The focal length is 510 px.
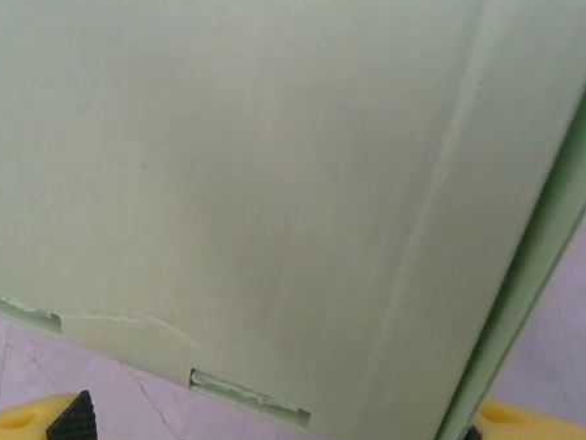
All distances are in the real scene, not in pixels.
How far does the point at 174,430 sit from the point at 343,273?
166mm

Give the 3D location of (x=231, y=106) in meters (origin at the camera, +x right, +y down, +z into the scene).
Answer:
(-0.007, -0.014, 0.062)

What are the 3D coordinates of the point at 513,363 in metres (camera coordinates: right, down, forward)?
(0.104, 0.068, 0.252)

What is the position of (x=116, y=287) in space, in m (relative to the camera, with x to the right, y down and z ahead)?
(-0.027, 0.010, 0.076)

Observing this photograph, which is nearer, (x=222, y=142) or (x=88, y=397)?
(x=222, y=142)

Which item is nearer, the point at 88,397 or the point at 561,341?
the point at 88,397

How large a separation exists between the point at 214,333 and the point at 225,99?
34 mm

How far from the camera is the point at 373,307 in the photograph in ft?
0.22

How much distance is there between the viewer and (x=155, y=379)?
0.21 metres

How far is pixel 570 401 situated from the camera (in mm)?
245

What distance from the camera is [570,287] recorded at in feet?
0.94

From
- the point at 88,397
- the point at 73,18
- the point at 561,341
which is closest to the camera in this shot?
the point at 73,18

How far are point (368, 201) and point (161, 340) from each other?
0.04m

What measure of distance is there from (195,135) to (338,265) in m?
0.03

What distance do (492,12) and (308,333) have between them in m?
0.04

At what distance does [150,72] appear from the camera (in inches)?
2.45

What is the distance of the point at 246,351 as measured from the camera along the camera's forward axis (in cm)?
7.5

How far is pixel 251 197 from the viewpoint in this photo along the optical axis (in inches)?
2.58

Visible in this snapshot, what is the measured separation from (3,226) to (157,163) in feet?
0.10

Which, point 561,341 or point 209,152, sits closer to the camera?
point 209,152

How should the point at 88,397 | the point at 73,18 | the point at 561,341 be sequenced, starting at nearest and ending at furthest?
the point at 73,18 → the point at 88,397 → the point at 561,341

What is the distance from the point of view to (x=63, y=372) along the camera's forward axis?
0.681 ft

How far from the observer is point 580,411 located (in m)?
0.24
